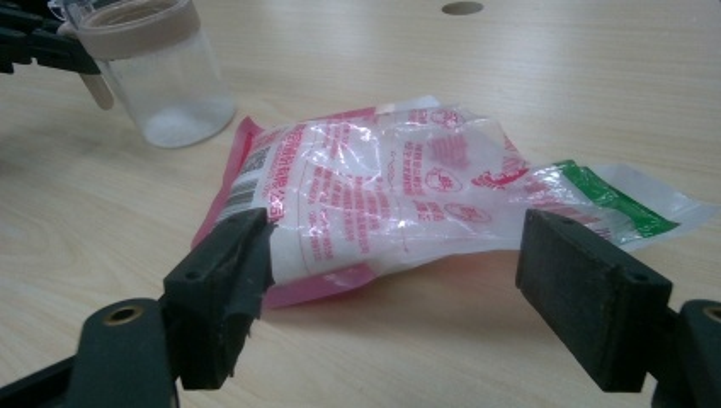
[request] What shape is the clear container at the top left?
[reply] It is roughly cylindrical.
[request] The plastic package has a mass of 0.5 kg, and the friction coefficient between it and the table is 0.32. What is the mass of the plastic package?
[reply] 0.5 kg
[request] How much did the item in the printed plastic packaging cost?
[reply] The photo doesn't show its price, so I can't tell.
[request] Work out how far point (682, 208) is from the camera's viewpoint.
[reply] roughly 5.4in
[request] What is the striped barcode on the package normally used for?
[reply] It is normally scanned to identify the product, for example at a checkout.
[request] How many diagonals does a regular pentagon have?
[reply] A regular pentagon has five diagonals.
